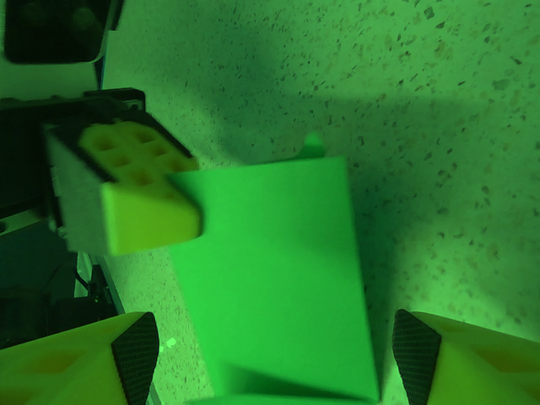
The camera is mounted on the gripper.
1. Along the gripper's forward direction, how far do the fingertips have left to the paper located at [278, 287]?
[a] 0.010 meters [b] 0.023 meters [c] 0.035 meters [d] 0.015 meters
[c]
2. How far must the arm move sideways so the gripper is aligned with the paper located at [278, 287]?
Right by 0.001 meters
